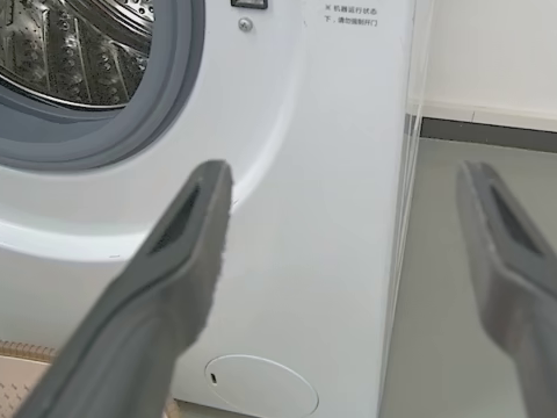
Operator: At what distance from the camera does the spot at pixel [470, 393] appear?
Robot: 65.3 cm, roughly.
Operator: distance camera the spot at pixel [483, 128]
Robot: 98.9 cm or so.
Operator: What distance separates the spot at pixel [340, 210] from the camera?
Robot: I'd say 39.8 cm.
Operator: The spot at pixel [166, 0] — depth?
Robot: The camera is 34.5 cm from the spot at pixel [166, 0].
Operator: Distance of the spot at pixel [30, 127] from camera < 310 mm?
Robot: No.
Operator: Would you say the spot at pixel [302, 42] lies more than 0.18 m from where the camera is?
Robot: Yes.
